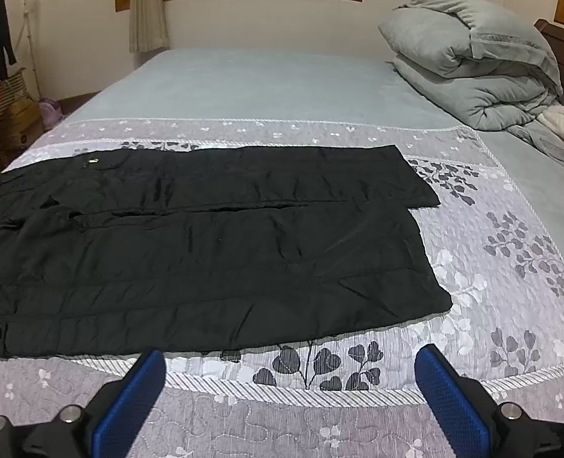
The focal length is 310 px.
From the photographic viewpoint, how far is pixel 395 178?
1.775 feet

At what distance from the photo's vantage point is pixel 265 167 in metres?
0.552

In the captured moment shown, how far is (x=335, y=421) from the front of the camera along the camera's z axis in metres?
0.244

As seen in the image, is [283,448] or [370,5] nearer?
[283,448]

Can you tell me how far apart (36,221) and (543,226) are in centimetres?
90.2

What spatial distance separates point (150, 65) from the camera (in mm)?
1279

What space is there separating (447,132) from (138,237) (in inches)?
30.63

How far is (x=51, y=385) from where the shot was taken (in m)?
0.243

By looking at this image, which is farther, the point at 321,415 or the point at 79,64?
the point at 79,64

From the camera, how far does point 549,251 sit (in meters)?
0.407

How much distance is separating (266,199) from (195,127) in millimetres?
356

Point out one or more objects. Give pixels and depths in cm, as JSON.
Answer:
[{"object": "pale blue sheet", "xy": [280, 89], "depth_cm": 94.5}, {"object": "folded grey duvet", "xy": [477, 63], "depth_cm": 79.2}]

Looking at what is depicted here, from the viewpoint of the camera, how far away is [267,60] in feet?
4.137

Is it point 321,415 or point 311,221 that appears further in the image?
point 311,221

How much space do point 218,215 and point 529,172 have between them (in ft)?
2.631

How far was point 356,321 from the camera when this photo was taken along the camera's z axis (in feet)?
1.040

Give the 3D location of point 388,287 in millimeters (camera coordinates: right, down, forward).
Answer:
(127, 68, 348)

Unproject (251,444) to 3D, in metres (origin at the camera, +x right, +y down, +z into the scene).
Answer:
(-0.028, 0.191, 0.225)
